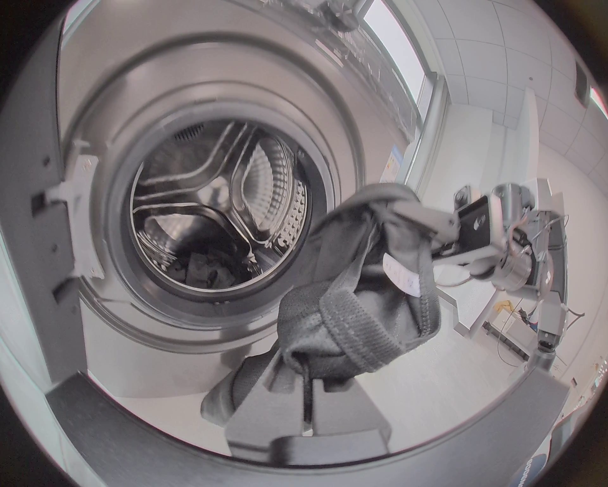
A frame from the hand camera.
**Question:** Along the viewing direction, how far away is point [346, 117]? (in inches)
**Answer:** Roughly 7.6in from the viewpoint.

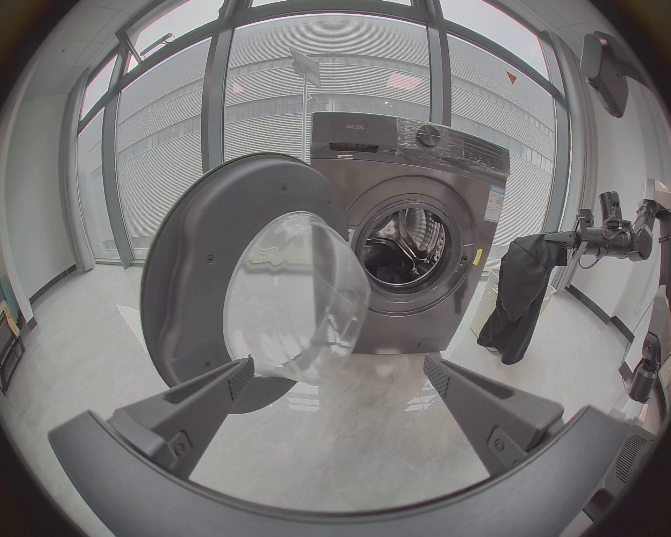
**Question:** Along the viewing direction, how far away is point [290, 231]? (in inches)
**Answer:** Roughly 9.6in from the viewpoint.

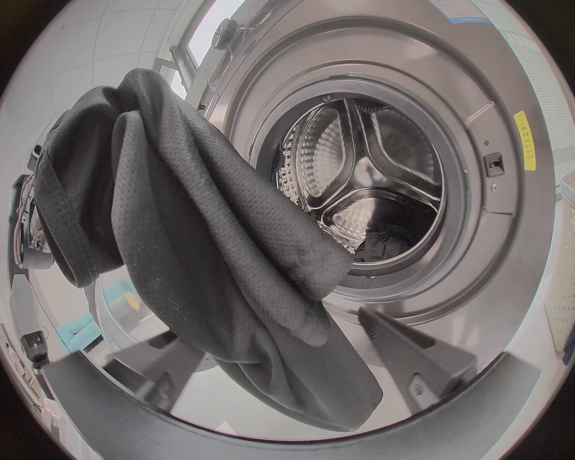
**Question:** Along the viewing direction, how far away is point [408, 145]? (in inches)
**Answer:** Roughly 11.8in from the viewpoint.

